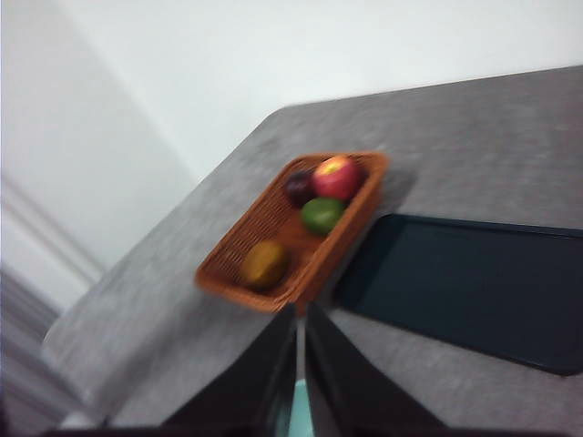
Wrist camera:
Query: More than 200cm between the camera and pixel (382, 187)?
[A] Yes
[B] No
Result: [B]
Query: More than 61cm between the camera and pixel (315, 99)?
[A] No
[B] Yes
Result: [B]
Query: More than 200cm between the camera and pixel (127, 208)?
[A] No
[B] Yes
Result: [A]
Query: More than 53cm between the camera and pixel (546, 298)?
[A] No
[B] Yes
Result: [A]
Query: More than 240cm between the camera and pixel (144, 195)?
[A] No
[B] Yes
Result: [A]
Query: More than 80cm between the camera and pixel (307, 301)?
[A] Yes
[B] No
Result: [B]
